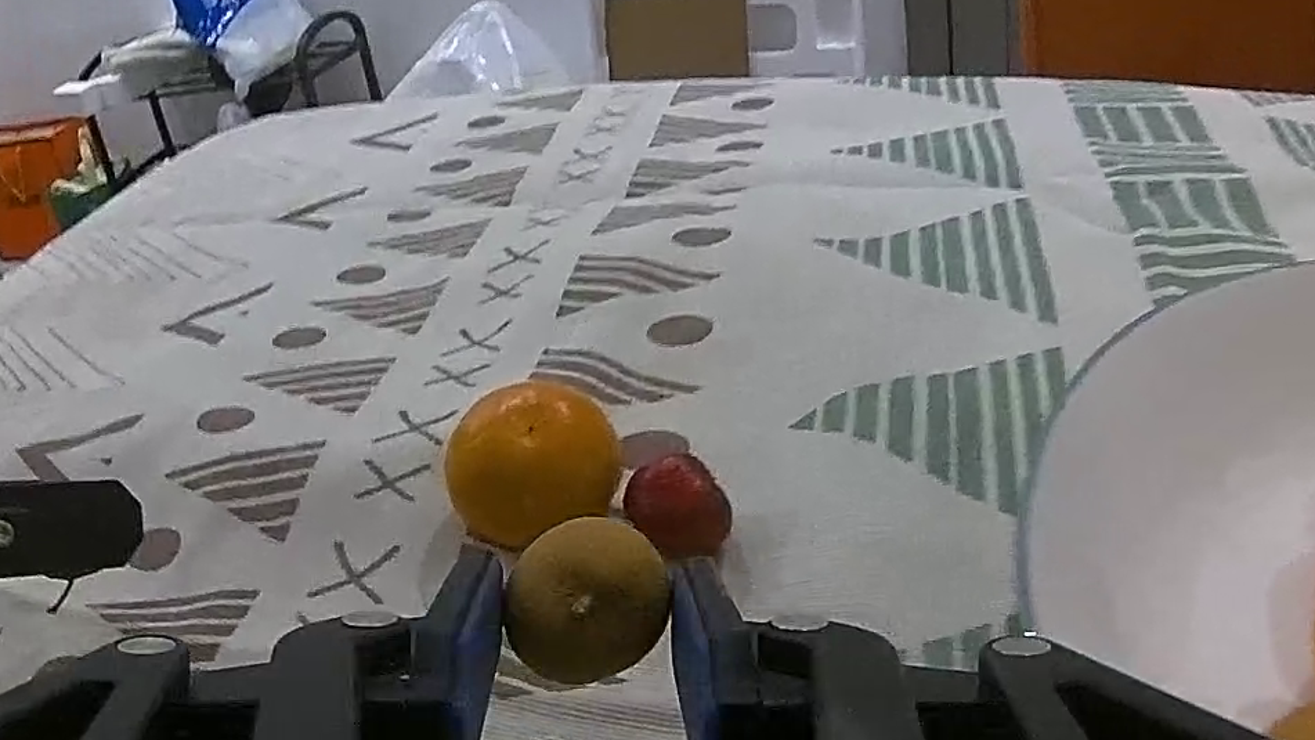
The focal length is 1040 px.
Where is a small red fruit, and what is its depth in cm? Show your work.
Position in the image: (675, 498)
Opposite edges: (640, 467), (721, 545)
Span in the image = √((721 - 640)² + (545 - 467)²) = 112 px
True span ≈ 2.5 cm
Depth = focal length × true span / span in the image = 1040 × 2.5 / 112 = 23.2 cm
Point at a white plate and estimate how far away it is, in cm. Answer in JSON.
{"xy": [1174, 535], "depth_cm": 18.4}
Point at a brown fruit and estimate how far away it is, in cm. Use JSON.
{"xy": [591, 585], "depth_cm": 12.8}
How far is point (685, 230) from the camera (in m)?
0.342
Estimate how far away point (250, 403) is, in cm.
30.3
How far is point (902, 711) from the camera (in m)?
0.079
